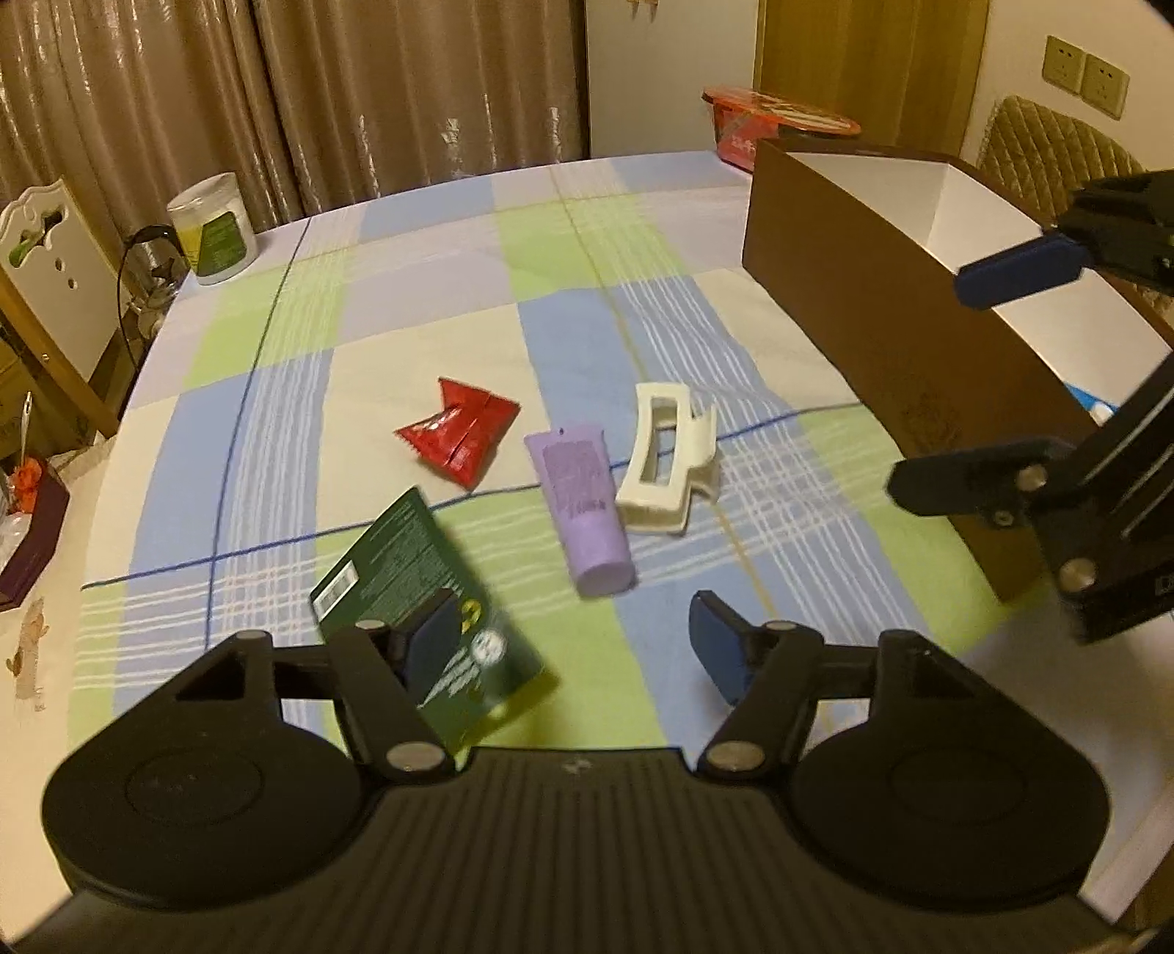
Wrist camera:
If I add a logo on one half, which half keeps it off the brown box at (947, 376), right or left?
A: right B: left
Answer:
B
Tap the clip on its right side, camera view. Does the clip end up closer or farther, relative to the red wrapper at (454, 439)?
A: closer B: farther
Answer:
A
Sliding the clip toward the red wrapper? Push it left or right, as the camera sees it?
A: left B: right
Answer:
A
